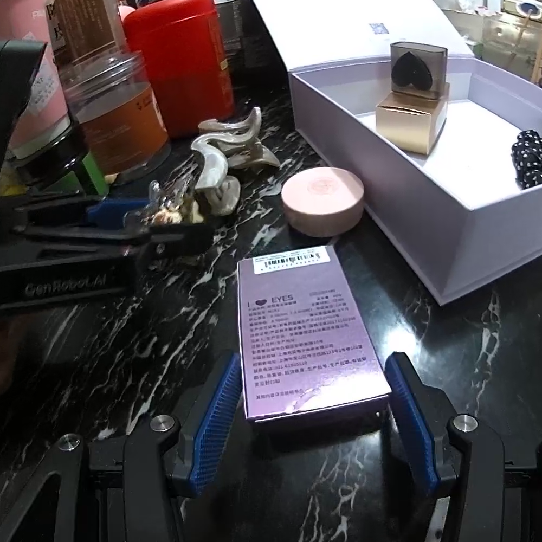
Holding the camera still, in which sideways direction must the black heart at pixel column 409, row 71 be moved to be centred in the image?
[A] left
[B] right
A
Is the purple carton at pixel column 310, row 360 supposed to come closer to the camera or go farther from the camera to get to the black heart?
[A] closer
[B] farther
B
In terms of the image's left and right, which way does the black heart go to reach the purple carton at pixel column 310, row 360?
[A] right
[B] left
B
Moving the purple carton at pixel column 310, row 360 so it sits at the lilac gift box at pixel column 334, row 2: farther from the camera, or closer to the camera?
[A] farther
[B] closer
A
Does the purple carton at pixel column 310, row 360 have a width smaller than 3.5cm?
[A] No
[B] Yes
A
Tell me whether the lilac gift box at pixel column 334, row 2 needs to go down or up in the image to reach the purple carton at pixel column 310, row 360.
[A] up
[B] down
B
